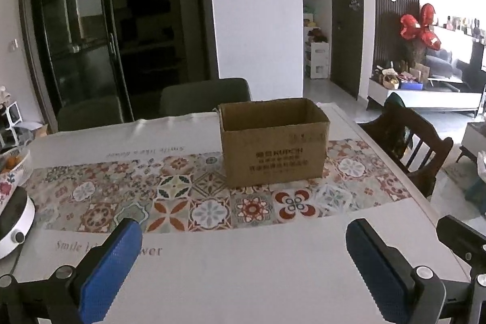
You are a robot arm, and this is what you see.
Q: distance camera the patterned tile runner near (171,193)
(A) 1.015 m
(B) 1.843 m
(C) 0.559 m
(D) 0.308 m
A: C
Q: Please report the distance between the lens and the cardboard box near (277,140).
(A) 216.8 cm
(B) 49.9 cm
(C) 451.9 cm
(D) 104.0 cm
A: B
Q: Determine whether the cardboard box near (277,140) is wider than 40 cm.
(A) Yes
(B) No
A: B
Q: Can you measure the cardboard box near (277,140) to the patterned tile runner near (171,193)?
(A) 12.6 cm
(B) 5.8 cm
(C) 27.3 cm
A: C
